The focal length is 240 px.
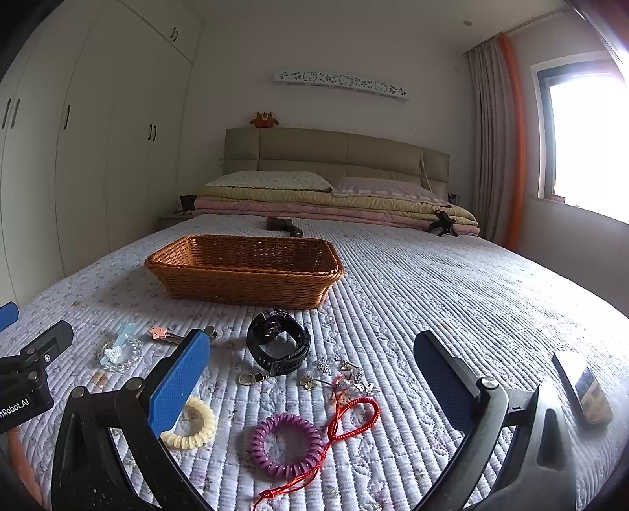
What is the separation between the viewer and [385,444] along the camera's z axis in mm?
138

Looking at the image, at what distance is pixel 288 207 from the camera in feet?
4.050

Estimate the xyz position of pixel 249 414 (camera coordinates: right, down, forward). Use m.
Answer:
(-0.053, 0.124, 0.163)

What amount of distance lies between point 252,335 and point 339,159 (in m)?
1.746

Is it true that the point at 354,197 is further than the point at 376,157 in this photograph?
No

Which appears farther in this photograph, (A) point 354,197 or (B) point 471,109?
(B) point 471,109

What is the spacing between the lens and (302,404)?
0.178 meters

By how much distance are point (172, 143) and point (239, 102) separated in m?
0.676

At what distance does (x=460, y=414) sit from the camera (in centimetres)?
5.8

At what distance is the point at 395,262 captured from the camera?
1.963ft

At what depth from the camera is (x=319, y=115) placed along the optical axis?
5.729ft

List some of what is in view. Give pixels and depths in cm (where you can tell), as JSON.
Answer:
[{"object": "phone", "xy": [582, 387]}, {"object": "dark hairbrush", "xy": [282, 225], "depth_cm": 89.5}, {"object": "purple coil hair tie", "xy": [285, 440]}, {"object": "red cord", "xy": [350, 416]}, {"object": "black watch", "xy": [279, 342], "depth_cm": 26.0}, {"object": "cream coil hair tie", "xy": [193, 429]}]

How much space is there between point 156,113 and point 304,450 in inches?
81.96

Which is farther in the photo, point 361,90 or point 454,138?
point 454,138

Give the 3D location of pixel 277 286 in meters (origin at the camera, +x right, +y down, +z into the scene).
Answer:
(-0.046, 0.032, 0.303)

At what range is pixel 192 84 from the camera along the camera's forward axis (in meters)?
1.572

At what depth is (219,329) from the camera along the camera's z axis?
268mm

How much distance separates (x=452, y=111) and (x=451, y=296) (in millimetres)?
2261
